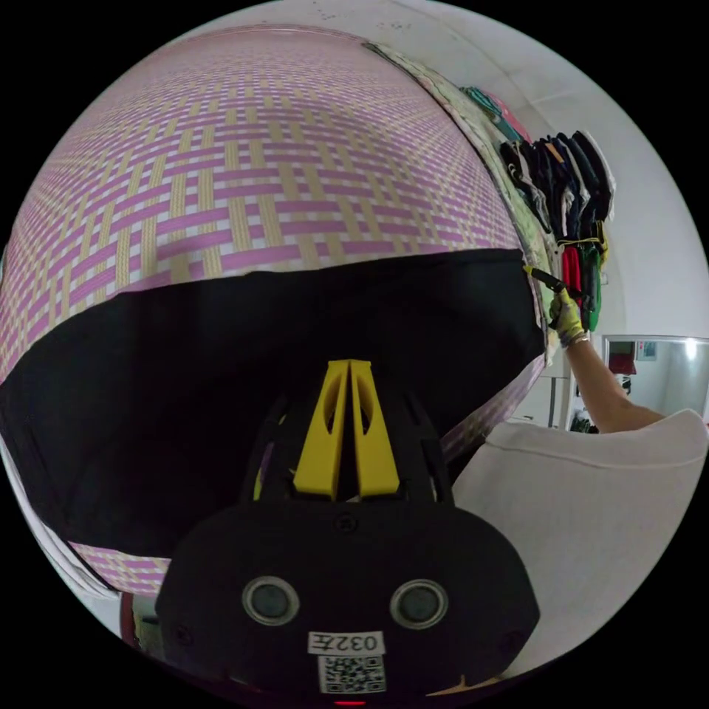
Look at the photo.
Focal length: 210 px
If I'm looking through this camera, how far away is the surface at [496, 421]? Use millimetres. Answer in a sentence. Looking through the camera, the surface at [496, 421] is about 387 mm away.
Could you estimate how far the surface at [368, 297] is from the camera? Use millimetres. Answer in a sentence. The estimated depth of the surface at [368, 297] from the camera is 233 mm.
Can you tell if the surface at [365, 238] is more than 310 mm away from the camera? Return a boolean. False
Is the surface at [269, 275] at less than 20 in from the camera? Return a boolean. True
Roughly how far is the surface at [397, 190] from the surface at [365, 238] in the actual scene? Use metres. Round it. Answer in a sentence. Going straight from the surface at [397, 190] to the surface at [365, 238] covers 0.13 m.
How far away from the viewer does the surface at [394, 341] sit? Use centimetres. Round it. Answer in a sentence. From the viewpoint of this photo, the surface at [394, 341] is 25 cm away.
